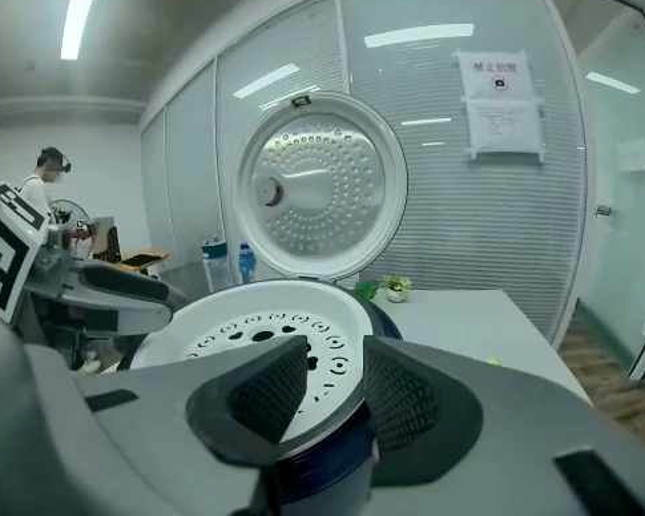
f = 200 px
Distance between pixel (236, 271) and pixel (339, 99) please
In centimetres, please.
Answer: roughly 158.2 centimeters
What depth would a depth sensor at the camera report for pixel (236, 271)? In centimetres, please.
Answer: roughly 158.1 centimeters
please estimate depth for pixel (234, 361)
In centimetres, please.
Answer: roughly 7.6 centimeters
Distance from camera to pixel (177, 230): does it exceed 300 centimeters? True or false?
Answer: false
